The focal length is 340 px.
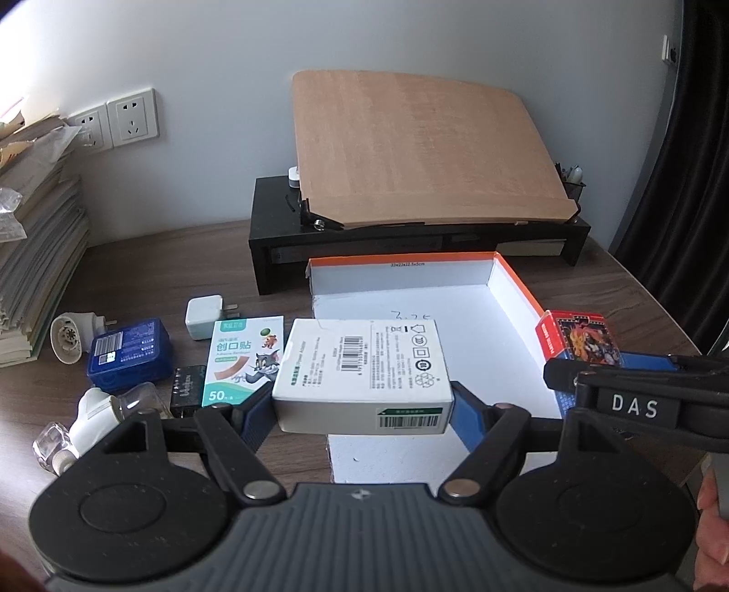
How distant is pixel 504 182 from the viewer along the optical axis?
1.337 feet

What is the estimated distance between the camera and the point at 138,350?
269mm

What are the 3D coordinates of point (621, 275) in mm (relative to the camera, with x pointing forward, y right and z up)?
(472, 457, 62)

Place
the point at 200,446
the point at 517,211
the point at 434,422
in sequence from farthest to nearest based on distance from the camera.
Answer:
the point at 517,211 → the point at 434,422 → the point at 200,446

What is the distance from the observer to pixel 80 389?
0.260 m

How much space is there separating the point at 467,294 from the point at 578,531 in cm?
37.4

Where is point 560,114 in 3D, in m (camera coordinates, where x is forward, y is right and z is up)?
(0.510, 0.393, 0.392)

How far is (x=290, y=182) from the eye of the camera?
0.435 m

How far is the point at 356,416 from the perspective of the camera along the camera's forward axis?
0.432 ft

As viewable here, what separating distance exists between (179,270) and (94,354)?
189mm

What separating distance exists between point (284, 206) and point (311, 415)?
0.324m

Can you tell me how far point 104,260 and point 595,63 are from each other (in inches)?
39.31

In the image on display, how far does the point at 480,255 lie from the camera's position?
387mm

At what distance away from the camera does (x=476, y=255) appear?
15.27 inches

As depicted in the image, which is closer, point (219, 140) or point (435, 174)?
point (435, 174)

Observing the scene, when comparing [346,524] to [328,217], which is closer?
[346,524]

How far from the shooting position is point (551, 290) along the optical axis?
0.424 meters

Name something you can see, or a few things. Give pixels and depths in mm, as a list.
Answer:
- white box (364, 375): 139 mm
